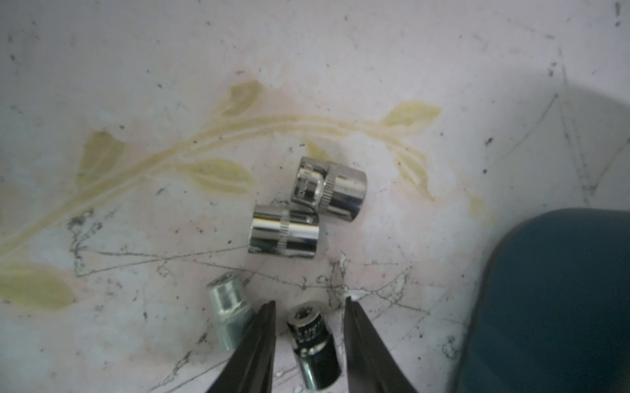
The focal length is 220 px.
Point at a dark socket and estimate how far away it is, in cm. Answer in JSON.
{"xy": [314, 344], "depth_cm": 9.1}
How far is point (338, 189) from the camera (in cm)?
8.0
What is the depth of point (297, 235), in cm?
8.1
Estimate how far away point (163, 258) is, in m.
0.090
